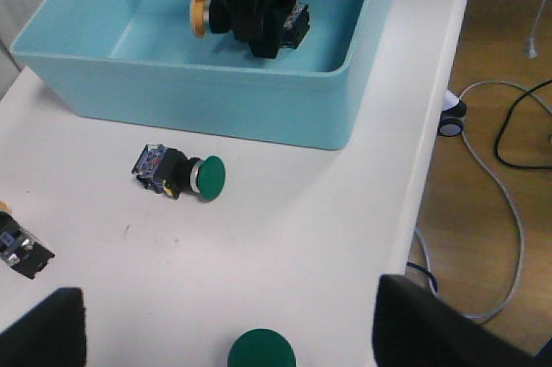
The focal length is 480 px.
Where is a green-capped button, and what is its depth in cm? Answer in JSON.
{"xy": [261, 358], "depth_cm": 26.2}
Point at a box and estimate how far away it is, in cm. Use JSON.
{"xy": [111, 42], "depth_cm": 55.4}
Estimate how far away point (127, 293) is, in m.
0.39
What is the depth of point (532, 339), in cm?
98.1
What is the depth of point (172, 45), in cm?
53.4
